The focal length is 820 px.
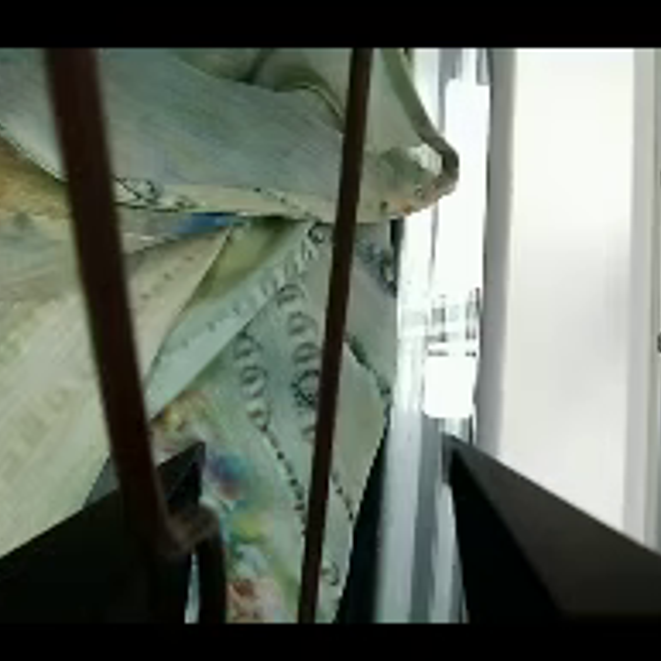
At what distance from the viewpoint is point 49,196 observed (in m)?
0.21

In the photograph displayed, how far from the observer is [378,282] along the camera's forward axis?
0.28 meters

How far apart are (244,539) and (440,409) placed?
0.09 meters

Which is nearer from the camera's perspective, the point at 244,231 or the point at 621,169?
the point at 244,231

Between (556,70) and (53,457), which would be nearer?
(53,457)

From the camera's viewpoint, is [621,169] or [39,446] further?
[621,169]

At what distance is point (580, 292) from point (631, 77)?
0.10m

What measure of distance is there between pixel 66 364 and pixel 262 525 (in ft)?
0.25

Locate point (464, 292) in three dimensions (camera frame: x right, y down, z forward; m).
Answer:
(0.050, -0.014, 0.309)

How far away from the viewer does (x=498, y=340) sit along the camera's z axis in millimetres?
313

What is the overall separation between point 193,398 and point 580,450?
16.5cm

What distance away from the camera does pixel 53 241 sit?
0.22 metres

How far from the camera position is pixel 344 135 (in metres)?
0.27

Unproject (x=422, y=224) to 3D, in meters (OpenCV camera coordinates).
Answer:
(0.034, -0.039, 0.304)

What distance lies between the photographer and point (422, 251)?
0.996ft

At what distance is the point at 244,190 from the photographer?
0.812 feet

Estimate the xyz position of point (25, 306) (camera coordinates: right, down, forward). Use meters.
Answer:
(-0.081, -0.006, 0.217)

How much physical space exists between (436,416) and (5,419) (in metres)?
0.15

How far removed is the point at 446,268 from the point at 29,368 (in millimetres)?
157

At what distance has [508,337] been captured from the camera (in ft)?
1.03

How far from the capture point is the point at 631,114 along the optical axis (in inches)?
13.72
